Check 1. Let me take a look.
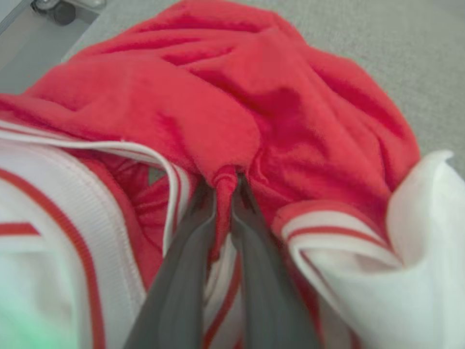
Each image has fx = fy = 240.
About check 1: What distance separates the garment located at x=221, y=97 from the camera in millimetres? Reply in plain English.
Close to 95 millimetres.
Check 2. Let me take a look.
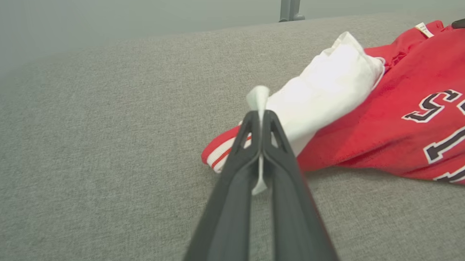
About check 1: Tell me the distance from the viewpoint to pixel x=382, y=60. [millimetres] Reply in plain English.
The depth is 141 millimetres.
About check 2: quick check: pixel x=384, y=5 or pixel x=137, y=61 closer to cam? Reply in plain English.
Pixel x=137, y=61 is in front.
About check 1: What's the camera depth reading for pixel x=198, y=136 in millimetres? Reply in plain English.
It's 89 millimetres away.
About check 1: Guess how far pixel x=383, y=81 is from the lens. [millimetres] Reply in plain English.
Pixel x=383, y=81 sits about 136 millimetres away.
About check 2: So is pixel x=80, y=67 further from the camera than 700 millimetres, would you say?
No
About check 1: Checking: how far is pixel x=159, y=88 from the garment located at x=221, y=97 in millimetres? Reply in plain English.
My estimate is 24 millimetres.
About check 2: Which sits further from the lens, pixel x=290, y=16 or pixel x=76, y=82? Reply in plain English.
My answer is pixel x=290, y=16.
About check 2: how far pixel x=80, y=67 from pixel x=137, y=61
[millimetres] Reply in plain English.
They're about 76 millimetres apart.
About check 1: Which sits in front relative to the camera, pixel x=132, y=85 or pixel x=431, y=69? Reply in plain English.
Pixel x=132, y=85, it seems.
